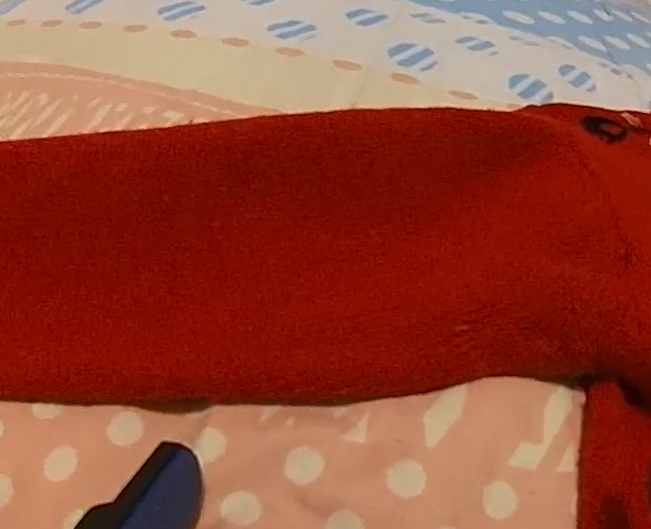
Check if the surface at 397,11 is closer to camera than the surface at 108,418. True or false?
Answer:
false
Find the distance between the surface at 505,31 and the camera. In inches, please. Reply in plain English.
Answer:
As far as I can tell, the surface at 505,31 is 14.5 inches from the camera.
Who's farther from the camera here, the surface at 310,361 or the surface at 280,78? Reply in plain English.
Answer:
Of the two, the surface at 310,361 and the surface at 280,78, the farther is the surface at 280,78.
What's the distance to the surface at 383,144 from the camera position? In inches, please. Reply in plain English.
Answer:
Measured from the camera, the surface at 383,144 is 7.3 inches away.
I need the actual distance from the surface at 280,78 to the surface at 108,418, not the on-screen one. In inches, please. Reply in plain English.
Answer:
Between the surface at 280,78 and the surface at 108,418, the distance is 7.3 inches.
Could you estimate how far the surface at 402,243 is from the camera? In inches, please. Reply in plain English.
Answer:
The distance from the camera to the surface at 402,243 is 6.8 inches.
